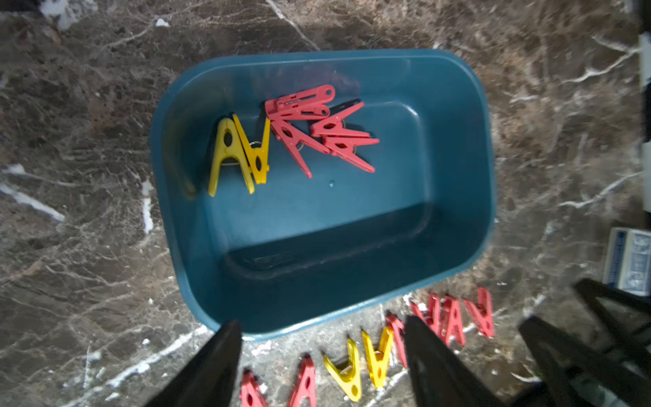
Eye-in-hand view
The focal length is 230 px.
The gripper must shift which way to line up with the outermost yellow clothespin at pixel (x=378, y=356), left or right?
Right
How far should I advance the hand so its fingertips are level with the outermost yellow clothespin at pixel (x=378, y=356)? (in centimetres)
8.1 centimetres
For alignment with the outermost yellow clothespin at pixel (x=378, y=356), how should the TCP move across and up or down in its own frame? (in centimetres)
Right: 6.2 centimetres, down: 16.0 centimetres
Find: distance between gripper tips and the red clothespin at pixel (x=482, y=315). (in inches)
10.9 inches
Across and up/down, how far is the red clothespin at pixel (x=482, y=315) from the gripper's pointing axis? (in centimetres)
Right: 19.6 centimetres, down: 15.4 centimetres
